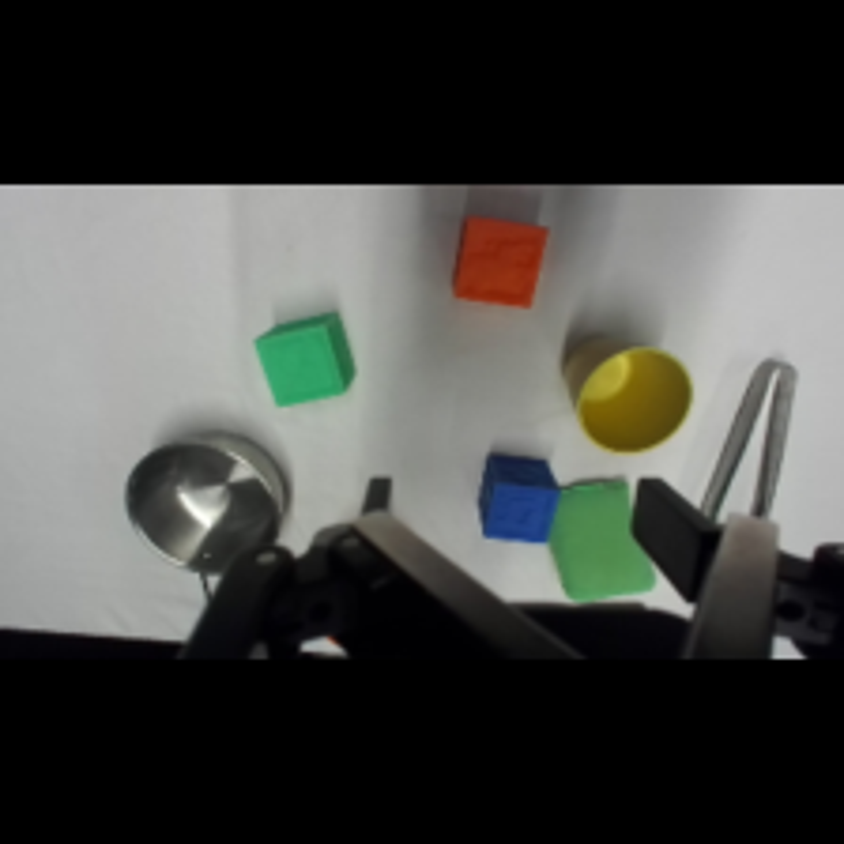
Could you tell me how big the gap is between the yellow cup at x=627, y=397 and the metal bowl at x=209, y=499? about 0.26 m
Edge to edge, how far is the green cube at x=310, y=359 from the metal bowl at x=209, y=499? about 0.06 m
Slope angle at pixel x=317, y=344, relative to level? about 3°
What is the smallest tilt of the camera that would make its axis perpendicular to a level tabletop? about 21°
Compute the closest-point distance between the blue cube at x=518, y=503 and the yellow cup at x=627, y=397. about 0.05 m
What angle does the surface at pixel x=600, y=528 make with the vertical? about 51°
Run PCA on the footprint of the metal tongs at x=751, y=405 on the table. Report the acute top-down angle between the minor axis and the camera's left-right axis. about 6°
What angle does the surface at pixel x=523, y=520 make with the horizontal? about 1°
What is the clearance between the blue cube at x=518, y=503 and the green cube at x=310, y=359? about 0.14 m
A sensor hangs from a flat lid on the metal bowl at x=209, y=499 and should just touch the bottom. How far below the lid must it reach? about 0.05 m
